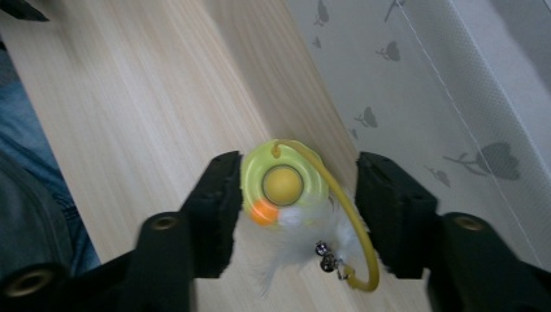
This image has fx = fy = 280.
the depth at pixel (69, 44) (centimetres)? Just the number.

32.8

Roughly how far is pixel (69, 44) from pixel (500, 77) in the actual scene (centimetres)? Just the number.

49.5

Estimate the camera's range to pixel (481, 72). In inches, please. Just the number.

4.7

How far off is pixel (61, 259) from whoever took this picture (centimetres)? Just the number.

32.4

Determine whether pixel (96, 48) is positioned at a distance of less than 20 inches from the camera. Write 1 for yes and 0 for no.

1

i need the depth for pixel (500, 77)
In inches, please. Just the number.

12.3

